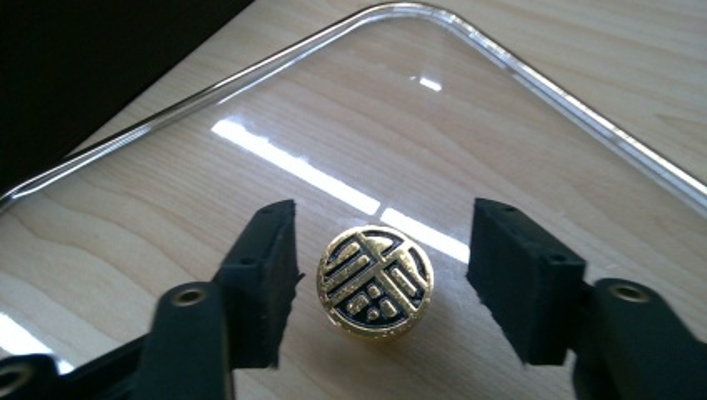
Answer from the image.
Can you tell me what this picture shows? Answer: A round gold object with a dark-filled raised pattern sits between two black gripper fingers, on a clear surface with a raised rim over light wood grain.
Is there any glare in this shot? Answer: Yes, bright white streaks of reflected light show on the clear surface.
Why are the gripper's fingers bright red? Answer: They aren't red; they're black.
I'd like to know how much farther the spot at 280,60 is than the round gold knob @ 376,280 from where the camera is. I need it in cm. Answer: About 7.5 cm
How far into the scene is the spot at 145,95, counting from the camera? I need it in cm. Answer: About 18.0 cm
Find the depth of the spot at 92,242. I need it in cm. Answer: About 14.2 cm
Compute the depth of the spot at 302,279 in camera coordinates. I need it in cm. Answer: About 13.2 cm
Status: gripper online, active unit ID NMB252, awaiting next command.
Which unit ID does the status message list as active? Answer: The active unit ID is NMB252.
